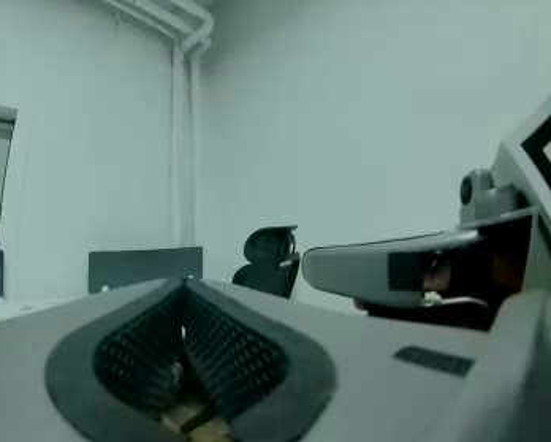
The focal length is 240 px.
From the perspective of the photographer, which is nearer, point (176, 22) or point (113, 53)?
point (113, 53)

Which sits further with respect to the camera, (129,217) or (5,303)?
(129,217)

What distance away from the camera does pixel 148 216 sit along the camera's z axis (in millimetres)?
1443

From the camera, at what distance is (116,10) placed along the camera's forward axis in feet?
3.715

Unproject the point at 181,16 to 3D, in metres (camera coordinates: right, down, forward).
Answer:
(-0.698, -1.793, 1.514)

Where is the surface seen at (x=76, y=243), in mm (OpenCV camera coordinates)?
(-1055, 181, 1033)

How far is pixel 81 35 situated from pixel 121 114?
0.680m

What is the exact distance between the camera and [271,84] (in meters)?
1.604

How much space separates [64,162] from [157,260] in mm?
823

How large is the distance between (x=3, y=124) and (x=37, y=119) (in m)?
0.254

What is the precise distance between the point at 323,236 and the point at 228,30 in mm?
1926

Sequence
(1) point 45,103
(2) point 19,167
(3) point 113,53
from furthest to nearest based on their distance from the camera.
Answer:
(3) point 113,53
(1) point 45,103
(2) point 19,167

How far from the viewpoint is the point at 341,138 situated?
4.669 ft

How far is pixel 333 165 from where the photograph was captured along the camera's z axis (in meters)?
1.456

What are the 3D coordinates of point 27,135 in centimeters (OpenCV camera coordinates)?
(-125.9, -39.6, 74.4)

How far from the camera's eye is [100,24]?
104.3 centimetres

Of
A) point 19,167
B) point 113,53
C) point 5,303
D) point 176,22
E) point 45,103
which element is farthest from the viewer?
point 176,22

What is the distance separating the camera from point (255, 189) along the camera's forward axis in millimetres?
1695

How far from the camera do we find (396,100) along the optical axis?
125.9 cm

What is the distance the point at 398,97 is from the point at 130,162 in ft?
5.463

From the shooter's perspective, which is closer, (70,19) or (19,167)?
(19,167)

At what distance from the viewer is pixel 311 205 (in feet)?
5.032

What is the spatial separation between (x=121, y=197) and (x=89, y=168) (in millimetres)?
272
